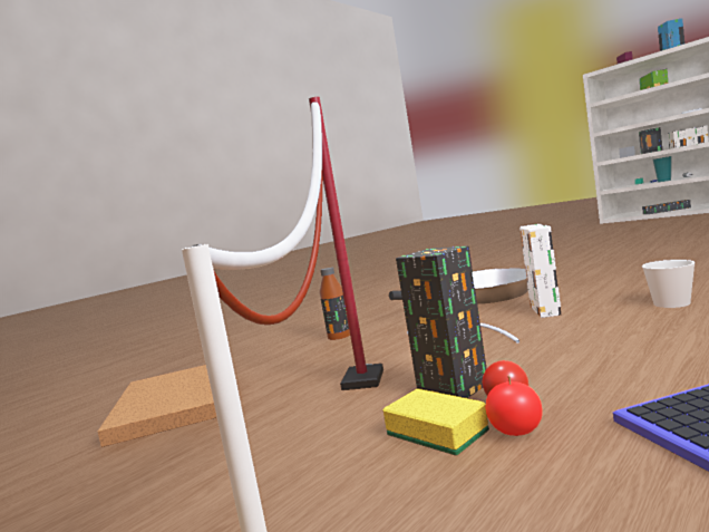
Input: Tell me how much more distant the cup @ (670, 282) is than the box @ (443, 320). Roughly is fine.
Output: by 0.25 metres
Input: Which one is more in the foreground, the point at (324, 288) or the point at (431, 379)?
Output: The point at (431, 379) is closest.
Input: How much farther off is the point at (522, 276) than the point at (456, 436)? Roughly is fine.
Output: 0.77 metres, approximately.
Input: How far does the point at (431, 379) sit from the bottle @ (333, 306)? Roughly is fine.
Output: Close to 0.43 metres.
Input: Is the camera closer to the point at (696, 308) than to the bottle @ (333, 306)? Write 1 for yes and 0 for no.
Output: 1
